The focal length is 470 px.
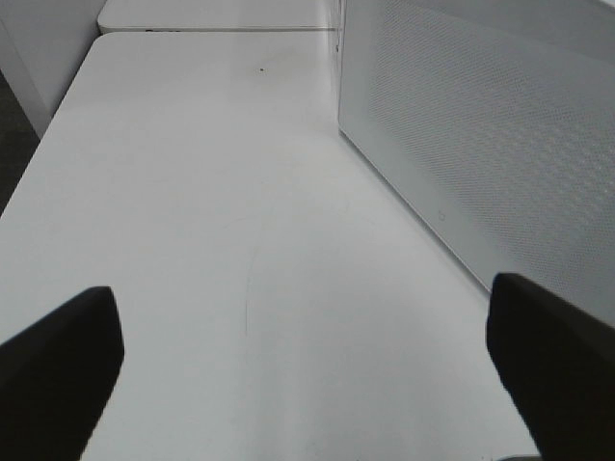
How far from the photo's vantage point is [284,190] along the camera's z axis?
19.54 inches

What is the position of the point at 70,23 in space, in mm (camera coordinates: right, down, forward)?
(-309, -270, 615)

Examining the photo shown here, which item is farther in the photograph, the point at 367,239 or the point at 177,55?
the point at 177,55

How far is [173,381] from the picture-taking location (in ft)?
1.223

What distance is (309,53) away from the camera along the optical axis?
655 mm

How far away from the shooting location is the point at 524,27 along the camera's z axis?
10.58 inches

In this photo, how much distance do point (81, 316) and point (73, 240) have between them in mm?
392

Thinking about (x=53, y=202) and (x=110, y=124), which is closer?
(x=53, y=202)

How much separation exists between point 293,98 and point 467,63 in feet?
0.995

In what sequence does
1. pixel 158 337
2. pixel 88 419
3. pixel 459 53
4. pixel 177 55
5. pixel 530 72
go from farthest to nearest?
1. pixel 177 55
2. pixel 158 337
3. pixel 459 53
4. pixel 530 72
5. pixel 88 419

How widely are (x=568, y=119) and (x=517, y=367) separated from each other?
0.208 m

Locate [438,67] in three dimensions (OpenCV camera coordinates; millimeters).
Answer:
(96, -120, 348)

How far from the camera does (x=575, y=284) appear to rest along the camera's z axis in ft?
1.024

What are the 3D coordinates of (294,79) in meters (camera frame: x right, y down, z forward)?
(-0.017, -0.198, 0.618)

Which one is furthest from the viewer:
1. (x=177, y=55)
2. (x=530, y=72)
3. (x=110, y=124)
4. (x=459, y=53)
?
(x=177, y=55)

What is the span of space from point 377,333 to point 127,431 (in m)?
0.201

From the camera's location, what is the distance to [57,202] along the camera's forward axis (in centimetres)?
48.4

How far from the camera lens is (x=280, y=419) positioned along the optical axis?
356mm

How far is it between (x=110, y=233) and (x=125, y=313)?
3.63 inches

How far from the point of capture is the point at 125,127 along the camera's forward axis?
21.93 inches

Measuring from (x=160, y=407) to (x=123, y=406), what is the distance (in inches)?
1.07

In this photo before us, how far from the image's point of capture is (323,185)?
0.500 m

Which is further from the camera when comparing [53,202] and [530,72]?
[53,202]
